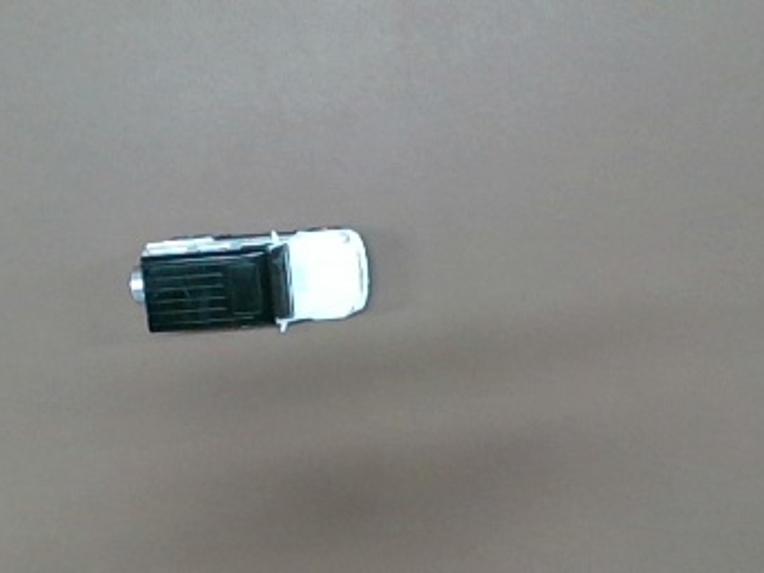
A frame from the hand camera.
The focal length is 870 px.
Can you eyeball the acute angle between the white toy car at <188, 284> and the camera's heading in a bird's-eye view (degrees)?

86 deg.

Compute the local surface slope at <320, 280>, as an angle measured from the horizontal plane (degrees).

13 deg.

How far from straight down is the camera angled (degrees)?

9 deg.

